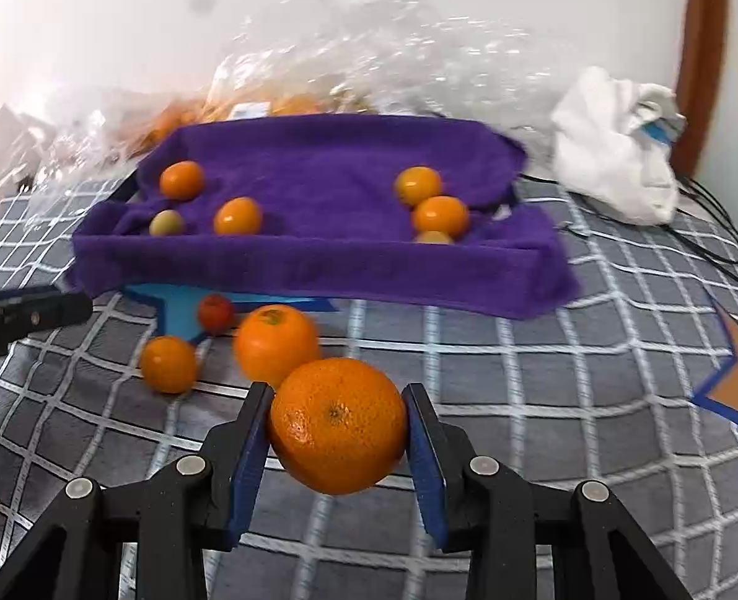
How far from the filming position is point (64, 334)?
0.663 ft

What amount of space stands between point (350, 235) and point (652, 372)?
0.717ft

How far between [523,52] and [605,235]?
0.250m

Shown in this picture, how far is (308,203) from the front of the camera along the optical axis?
0.294m

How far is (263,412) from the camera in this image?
9.8cm

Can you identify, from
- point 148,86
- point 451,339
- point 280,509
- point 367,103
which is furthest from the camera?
point 148,86

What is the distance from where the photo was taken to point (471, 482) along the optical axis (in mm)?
73

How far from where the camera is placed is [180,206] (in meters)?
0.297

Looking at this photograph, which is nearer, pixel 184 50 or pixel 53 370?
pixel 53 370

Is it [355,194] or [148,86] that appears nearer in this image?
[355,194]

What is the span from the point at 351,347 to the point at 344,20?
0.419 metres

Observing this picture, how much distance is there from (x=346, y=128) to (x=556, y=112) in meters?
0.233

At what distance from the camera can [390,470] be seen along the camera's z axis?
0.097 meters

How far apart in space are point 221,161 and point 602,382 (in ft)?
1.247

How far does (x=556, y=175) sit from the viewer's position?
316 millimetres

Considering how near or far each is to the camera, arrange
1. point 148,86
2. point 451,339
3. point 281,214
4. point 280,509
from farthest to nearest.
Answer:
1. point 148,86
2. point 281,214
3. point 451,339
4. point 280,509

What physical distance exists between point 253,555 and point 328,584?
0.033 m

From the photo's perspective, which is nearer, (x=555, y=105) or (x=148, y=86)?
(x=555, y=105)

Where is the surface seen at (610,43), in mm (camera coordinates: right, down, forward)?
(360, -364, 373)

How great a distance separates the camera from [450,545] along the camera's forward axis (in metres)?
0.064

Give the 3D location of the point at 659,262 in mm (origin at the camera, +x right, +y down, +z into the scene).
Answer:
(245, -30, 251)

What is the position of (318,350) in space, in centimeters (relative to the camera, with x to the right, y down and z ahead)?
(-2.4, 2.5, 18.3)

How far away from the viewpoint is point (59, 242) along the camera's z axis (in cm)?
27.1
